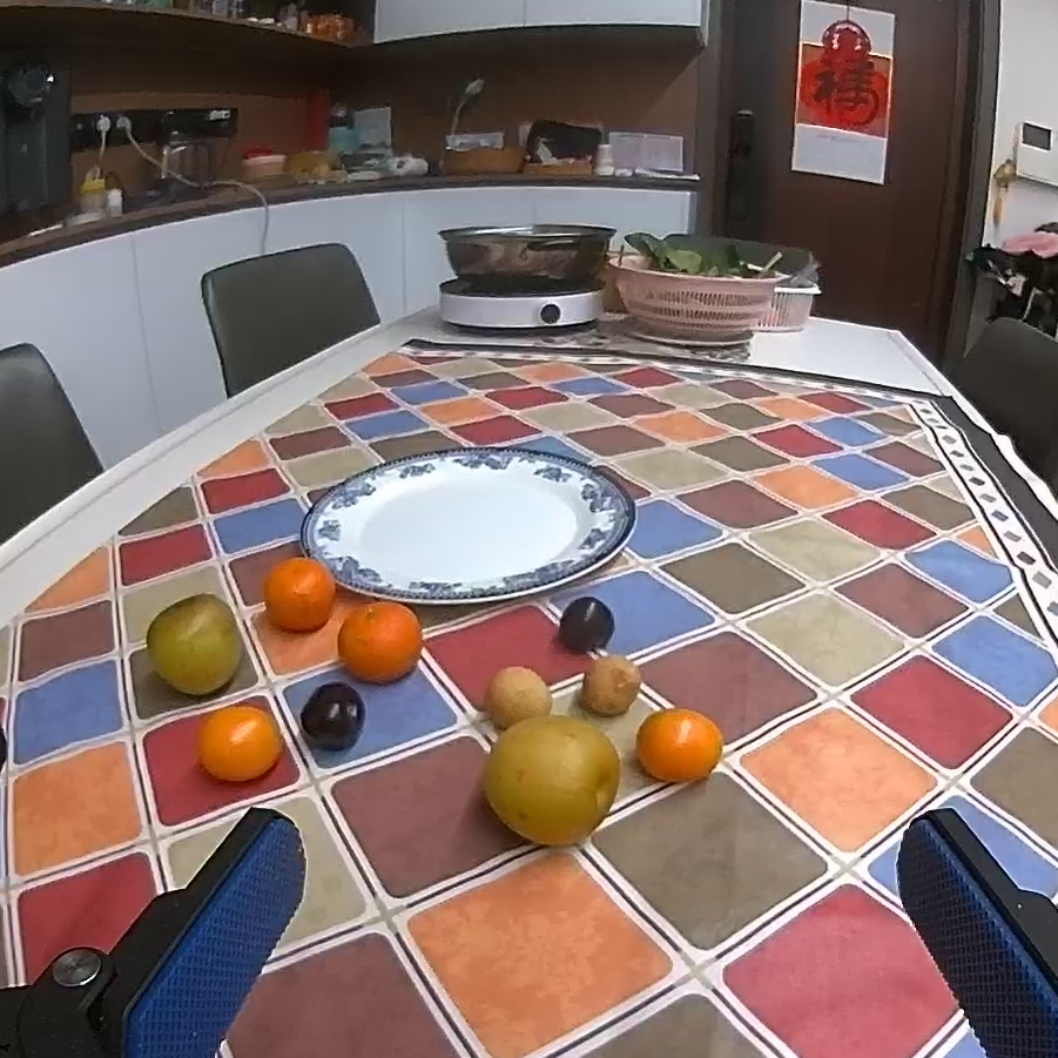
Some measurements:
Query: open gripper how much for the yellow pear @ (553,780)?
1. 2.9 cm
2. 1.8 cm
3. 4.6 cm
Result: 3.
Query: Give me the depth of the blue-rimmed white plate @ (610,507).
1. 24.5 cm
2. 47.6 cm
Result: 2.
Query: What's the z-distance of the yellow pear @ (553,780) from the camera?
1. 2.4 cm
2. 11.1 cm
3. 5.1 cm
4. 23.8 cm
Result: 4.
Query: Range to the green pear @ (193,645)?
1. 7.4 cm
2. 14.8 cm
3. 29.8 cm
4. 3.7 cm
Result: 3.
